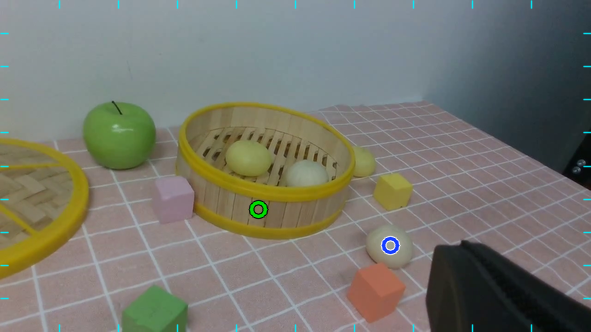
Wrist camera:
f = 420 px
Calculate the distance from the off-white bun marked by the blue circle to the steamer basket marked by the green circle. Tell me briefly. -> My estimate is 14.5 cm.
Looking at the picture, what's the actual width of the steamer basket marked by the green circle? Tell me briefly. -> Probably around 20.0 cm.
